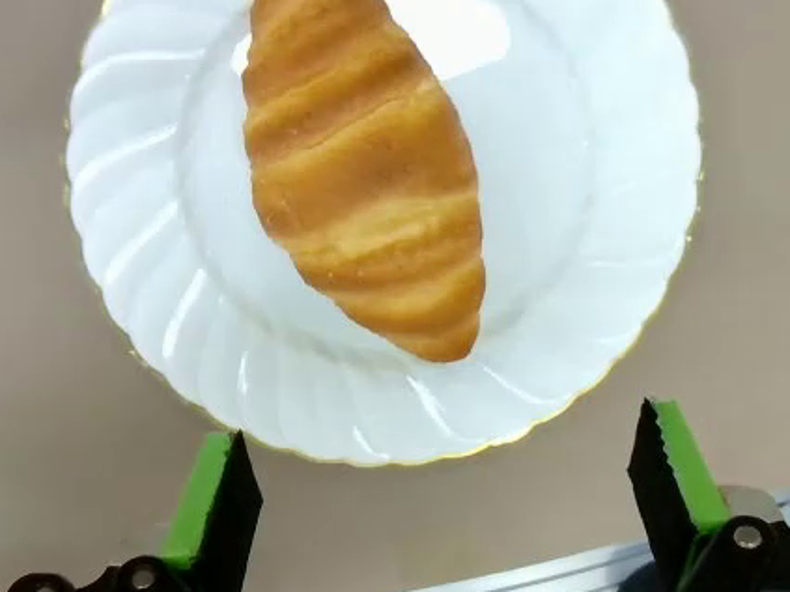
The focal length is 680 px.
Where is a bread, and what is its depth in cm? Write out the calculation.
Pixel: (359, 154)
Edges: (252, 166), (465, 136)
Size in the image = √((465 − 252)² + (166 − 136)²) = 215 px
Actual size ≈ 6.5 cm
Depth = focal length × actual size / size in the image = 680 × 6.5 / 215 = 20.6 cm
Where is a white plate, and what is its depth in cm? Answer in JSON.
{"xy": [533, 10], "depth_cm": 21.4}
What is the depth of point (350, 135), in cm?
18.8
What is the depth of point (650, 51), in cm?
21.7
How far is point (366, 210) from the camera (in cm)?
19.4
